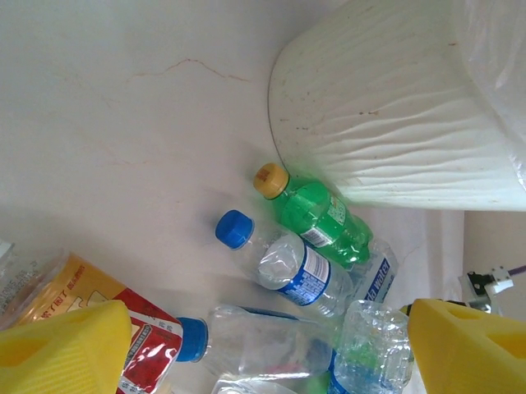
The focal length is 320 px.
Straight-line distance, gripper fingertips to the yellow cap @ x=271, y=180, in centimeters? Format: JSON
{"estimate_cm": 20.3}
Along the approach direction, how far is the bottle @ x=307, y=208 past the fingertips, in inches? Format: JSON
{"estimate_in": 7.9}
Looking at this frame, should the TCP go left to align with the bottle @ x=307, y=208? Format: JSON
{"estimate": false}
